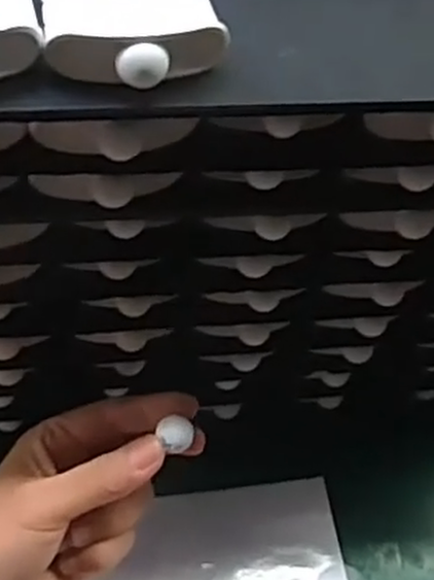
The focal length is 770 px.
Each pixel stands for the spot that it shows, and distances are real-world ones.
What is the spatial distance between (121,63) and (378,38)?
0.330ft

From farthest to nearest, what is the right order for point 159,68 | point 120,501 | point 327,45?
point 120,501
point 327,45
point 159,68

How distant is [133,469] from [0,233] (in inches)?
4.52

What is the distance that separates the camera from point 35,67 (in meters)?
0.24

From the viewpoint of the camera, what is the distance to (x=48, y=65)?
0.805 feet

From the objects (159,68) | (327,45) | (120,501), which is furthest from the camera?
(120,501)

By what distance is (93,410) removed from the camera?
0.36 metres

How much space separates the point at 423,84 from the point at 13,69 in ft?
0.45

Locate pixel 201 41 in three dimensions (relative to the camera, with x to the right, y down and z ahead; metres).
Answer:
(-0.005, -0.080, 0.246)

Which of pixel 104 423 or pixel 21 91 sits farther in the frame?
pixel 104 423

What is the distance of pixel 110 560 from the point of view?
0.35 meters

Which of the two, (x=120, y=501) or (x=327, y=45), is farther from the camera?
(x=120, y=501)

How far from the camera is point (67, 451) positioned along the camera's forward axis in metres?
0.35

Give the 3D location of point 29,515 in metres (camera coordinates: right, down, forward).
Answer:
(-0.076, 0.091, 0.316)

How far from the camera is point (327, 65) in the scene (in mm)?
265

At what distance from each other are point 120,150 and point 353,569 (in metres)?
0.26

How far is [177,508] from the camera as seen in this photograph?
42.7 cm

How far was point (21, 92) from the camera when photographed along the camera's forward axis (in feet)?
0.80

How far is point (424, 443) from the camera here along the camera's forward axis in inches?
18.66

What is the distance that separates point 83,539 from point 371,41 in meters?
0.24

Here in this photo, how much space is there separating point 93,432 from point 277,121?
171 mm

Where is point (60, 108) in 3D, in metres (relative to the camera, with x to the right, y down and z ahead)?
(-0.051, -0.058, 0.246)
